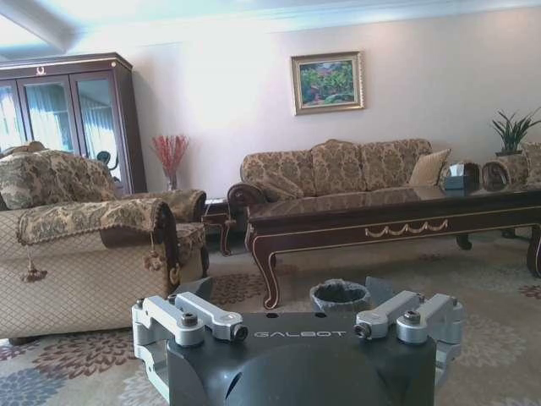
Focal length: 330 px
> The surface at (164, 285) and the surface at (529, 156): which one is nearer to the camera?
the surface at (164, 285)
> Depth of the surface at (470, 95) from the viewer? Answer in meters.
3.79 m
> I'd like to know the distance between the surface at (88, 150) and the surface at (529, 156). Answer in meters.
3.97 m
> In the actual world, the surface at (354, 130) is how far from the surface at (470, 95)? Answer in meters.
1.39 m
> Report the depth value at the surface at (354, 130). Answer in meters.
3.81 m
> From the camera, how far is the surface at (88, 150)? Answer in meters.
3.37 m
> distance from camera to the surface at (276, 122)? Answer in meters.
3.78 m
